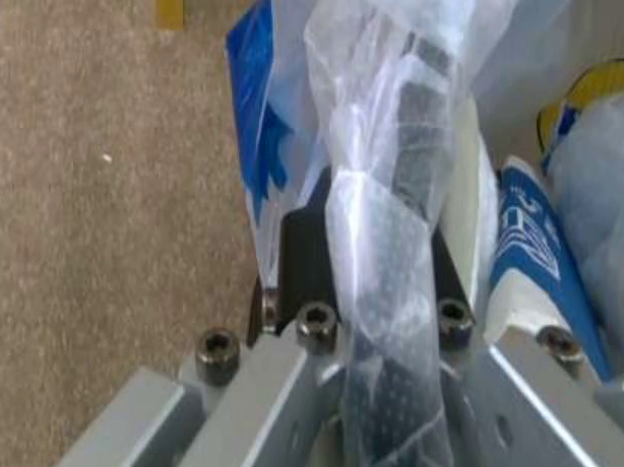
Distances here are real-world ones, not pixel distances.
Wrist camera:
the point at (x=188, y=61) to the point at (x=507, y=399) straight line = 43.4 cm
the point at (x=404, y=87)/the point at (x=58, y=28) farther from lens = the point at (x=58, y=28)
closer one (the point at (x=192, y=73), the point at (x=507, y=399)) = the point at (x=507, y=399)
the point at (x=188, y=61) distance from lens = 46.6 cm
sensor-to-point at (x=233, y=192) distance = 44.0 cm
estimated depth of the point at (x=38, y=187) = 40.2 cm
